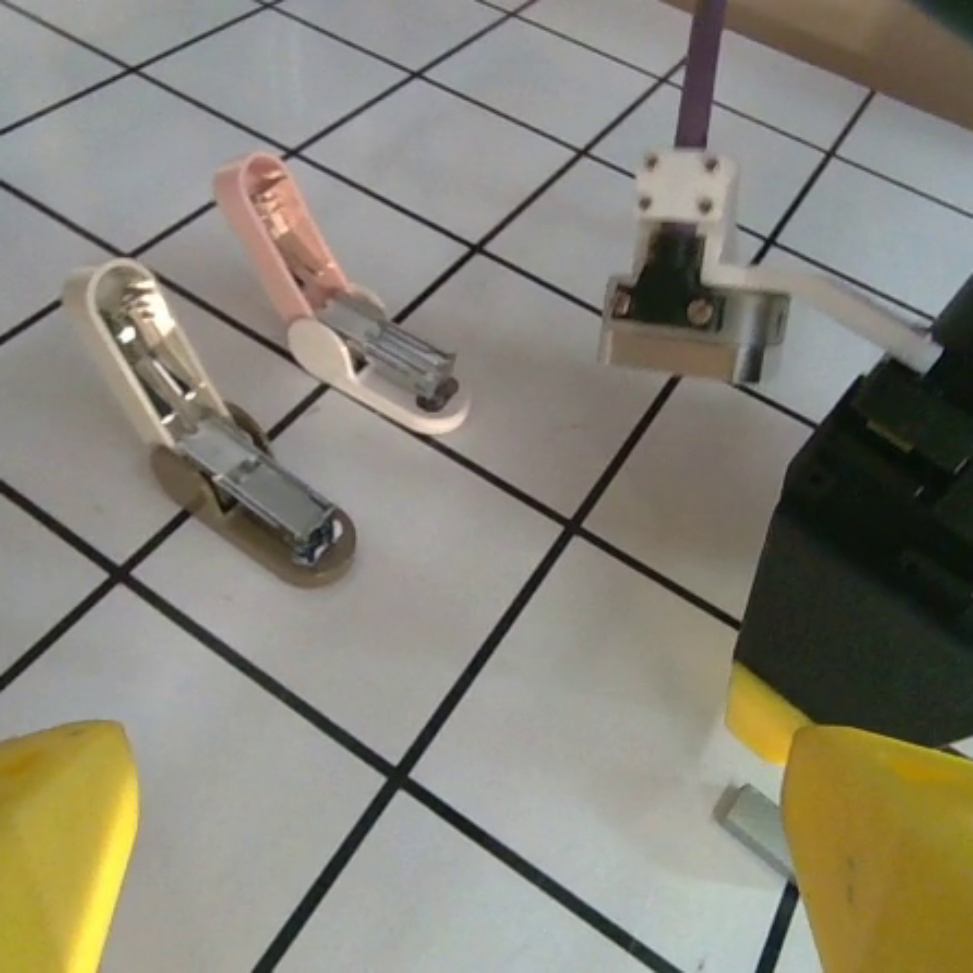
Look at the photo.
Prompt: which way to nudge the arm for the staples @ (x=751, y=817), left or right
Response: right

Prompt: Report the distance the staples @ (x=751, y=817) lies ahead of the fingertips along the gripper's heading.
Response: 9.5 centimetres

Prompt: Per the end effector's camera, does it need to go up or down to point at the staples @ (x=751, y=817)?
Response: down

